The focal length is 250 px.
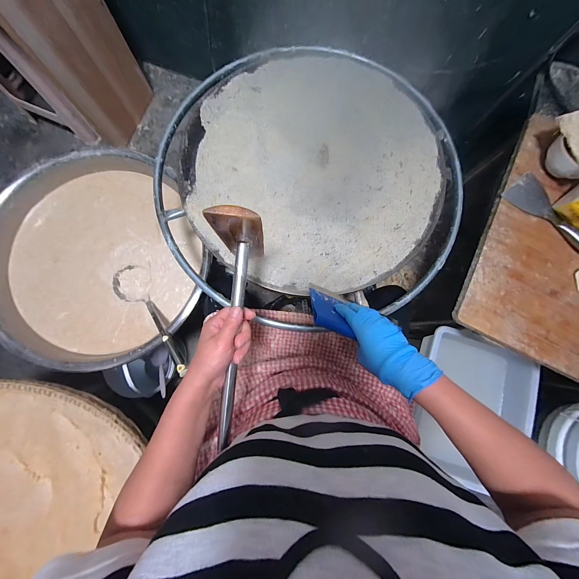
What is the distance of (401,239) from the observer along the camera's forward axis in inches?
20.55

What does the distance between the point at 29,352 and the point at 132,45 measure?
4.392ft

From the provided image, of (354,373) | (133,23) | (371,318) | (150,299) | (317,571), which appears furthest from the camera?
(133,23)

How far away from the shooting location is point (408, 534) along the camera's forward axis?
0.187 meters

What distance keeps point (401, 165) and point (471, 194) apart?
0.711 m

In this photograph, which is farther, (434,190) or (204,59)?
(204,59)

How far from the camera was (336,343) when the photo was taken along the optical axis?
1.957 feet

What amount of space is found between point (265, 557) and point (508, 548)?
19.0cm

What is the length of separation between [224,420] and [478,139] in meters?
1.295

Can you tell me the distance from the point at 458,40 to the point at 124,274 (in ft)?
4.020

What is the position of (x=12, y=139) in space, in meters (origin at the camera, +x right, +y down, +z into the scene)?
(-1.160, -0.630, 1.040)

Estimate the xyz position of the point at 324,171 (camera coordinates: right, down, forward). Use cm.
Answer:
(7.5, -25.7, 54.0)

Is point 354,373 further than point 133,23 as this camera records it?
No

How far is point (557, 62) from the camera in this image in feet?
2.199

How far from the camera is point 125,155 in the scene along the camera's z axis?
2.270ft

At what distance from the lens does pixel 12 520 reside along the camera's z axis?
56.3 cm

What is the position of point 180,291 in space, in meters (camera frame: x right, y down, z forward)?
(-0.309, 0.006, 0.703)

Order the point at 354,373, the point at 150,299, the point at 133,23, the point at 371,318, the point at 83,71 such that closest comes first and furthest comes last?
the point at 371,318 → the point at 354,373 → the point at 150,299 → the point at 83,71 → the point at 133,23

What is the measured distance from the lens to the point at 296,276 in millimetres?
501

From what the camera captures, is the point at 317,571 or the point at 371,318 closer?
the point at 317,571

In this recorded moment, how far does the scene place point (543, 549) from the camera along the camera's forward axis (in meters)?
0.215

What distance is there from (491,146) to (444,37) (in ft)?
1.337

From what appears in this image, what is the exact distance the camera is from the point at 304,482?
0.737 feet
